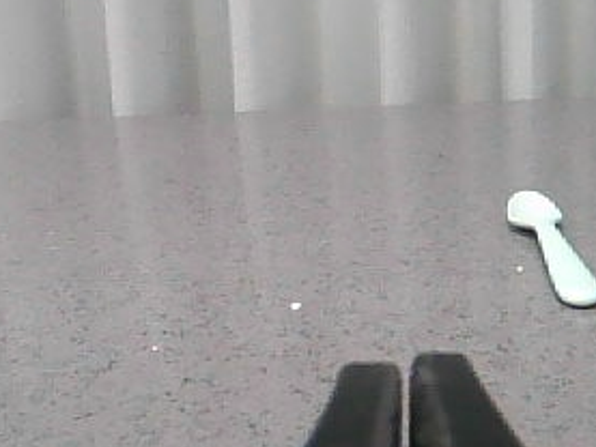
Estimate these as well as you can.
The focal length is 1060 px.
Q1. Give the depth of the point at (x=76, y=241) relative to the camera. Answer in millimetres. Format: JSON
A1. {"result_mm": 666}

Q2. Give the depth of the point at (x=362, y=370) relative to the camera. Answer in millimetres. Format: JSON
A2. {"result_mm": 112}

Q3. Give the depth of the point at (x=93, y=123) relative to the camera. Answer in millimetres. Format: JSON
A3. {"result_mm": 992}

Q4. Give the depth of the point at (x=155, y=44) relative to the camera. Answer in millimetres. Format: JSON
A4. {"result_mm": 1024}

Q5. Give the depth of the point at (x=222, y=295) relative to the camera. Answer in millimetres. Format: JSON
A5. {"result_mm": 563}

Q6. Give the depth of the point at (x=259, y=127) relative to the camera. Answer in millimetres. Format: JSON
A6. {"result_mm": 931}

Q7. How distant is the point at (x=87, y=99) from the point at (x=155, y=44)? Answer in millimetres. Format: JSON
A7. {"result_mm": 96}

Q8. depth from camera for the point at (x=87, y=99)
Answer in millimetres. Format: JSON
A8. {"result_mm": 1067}

